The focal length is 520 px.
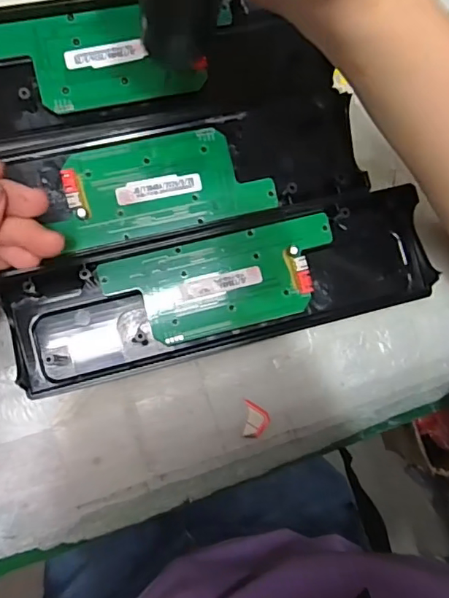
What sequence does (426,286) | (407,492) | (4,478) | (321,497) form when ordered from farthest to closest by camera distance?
(407,492) > (321,497) > (426,286) > (4,478)

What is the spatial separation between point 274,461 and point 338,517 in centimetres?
23.7

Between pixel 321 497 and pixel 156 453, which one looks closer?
pixel 156 453

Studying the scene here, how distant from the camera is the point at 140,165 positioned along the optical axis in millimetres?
307

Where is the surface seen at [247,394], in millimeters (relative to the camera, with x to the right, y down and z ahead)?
(14, 58, 314)

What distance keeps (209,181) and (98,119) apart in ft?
0.249

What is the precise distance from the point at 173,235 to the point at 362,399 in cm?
15.4

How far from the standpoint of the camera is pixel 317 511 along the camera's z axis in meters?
0.492

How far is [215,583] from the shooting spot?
1.266 feet

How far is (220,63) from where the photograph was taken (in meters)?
0.314

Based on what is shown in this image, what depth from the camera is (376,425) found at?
32.7 centimetres

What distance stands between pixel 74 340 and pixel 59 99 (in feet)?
0.449

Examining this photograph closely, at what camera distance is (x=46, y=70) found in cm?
30.3

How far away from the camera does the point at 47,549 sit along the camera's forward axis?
29.6 centimetres

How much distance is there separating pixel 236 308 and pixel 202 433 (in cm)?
7.7

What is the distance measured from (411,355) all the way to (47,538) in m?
0.246

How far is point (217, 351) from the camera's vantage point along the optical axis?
1.020ft

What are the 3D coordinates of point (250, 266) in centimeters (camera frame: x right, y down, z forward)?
(1.6, -1.9, 30.8)

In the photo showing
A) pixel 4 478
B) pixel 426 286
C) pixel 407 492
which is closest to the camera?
pixel 4 478

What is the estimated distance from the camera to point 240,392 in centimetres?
31.3

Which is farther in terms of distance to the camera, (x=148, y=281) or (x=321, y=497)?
(x=321, y=497)

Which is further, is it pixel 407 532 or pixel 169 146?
pixel 407 532

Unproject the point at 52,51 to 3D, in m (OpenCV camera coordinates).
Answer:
(-0.097, -0.140, 0.305)
